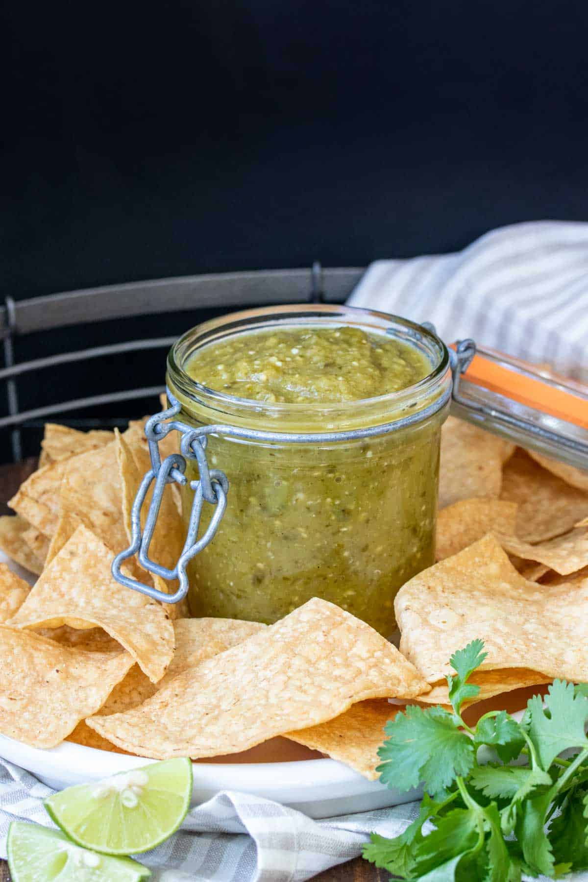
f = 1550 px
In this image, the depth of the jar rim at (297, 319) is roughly 56.8 cm.
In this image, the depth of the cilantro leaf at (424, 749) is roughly 42.8 cm.
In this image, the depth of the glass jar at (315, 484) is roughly 48.8 cm.
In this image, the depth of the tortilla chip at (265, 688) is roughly 45.6 cm.
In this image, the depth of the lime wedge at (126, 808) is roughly 42.7 cm.
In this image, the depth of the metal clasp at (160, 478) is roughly 47.9 cm.
